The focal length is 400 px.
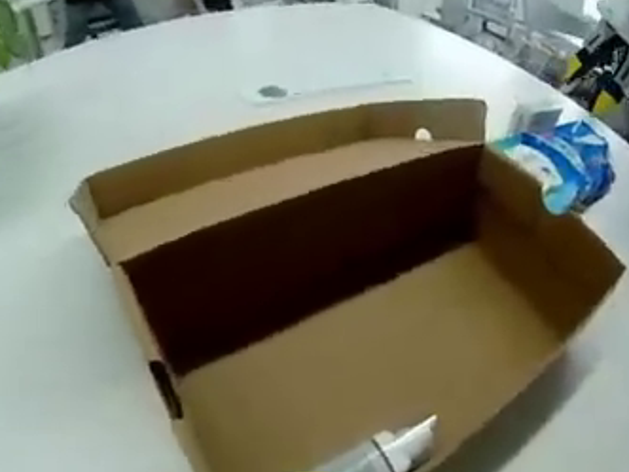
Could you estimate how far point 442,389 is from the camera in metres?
0.24

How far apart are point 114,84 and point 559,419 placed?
0.71m

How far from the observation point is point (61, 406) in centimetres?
20.1

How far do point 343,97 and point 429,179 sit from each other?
297 millimetres

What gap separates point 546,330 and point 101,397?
340 mm

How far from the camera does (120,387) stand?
0.22 m

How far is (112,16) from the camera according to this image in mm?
2209

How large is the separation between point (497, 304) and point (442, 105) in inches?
7.02

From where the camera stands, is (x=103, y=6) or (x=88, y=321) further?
(x=103, y=6)

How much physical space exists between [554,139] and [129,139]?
1.762ft

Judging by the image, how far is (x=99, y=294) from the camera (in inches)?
10.61

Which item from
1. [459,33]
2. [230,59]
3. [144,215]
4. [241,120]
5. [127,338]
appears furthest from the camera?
[459,33]

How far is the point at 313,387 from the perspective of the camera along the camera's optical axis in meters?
0.23

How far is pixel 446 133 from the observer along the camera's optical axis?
1.138 ft

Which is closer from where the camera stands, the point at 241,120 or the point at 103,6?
the point at 241,120

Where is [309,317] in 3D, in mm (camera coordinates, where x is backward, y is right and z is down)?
(-271, -3, 55)

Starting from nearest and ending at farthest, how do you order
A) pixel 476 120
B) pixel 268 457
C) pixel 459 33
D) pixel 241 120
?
1. pixel 268 457
2. pixel 476 120
3. pixel 241 120
4. pixel 459 33

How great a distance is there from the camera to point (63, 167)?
0.39 m

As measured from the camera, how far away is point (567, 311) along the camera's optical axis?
275 mm

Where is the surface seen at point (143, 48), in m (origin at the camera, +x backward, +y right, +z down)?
(-0.715, -0.329, -0.406)

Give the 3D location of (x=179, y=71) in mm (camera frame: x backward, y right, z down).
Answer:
(-602, -209, -283)

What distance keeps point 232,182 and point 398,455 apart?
237 millimetres

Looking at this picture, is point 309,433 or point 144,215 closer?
point 309,433
